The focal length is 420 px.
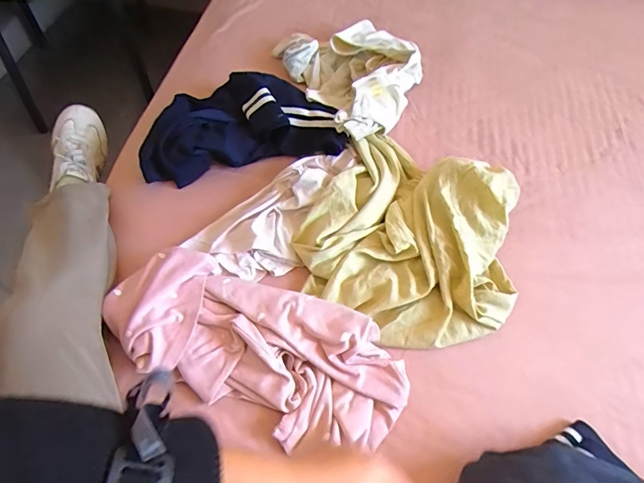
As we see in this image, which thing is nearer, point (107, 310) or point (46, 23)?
point (107, 310)

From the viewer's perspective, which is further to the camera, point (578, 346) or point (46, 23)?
point (46, 23)

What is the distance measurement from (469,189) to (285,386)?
383mm

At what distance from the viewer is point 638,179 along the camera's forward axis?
76.3 centimetres

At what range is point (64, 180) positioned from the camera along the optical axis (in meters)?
0.69

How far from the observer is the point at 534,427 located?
53.8 cm

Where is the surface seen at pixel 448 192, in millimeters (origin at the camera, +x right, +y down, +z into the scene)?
(184, -73, 633)

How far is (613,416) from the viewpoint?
545 mm

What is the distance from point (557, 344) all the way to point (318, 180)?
399 mm

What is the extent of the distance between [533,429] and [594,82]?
756 mm

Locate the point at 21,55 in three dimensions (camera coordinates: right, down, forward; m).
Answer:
(-1.310, -0.812, 1.702)

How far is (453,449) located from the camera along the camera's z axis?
1.687 ft

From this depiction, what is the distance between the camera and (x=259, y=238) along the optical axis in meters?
0.60

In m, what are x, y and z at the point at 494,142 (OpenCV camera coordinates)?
(0.317, -0.184, 0.800)

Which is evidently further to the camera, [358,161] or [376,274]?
[358,161]

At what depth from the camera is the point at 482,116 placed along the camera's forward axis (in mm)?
839

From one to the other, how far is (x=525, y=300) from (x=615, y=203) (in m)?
0.28

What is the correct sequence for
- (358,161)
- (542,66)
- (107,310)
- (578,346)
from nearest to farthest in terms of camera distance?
(107,310), (578,346), (358,161), (542,66)

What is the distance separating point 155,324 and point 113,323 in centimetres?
6.0

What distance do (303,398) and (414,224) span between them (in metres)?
0.29

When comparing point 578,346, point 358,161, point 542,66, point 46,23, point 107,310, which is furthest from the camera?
point 46,23

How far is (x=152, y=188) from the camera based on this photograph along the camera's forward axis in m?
0.68

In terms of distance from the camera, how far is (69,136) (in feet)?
2.36
